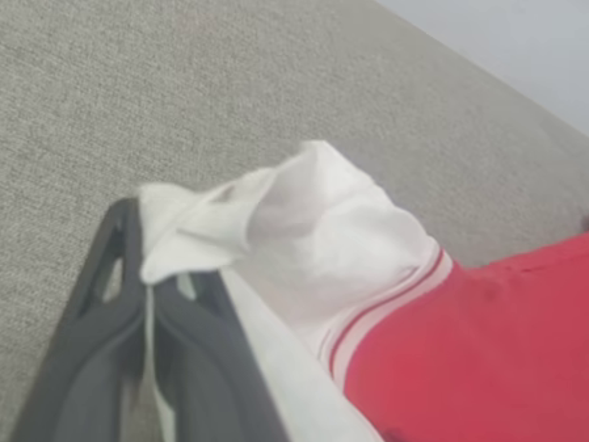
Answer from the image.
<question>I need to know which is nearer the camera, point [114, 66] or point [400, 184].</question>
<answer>Point [114, 66]</answer>
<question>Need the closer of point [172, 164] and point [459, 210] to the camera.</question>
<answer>Point [172, 164]</answer>
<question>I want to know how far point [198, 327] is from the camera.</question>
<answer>0.078 m</answer>
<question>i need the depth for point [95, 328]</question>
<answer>0.076 m</answer>
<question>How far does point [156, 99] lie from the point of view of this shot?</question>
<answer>0.246 m</answer>
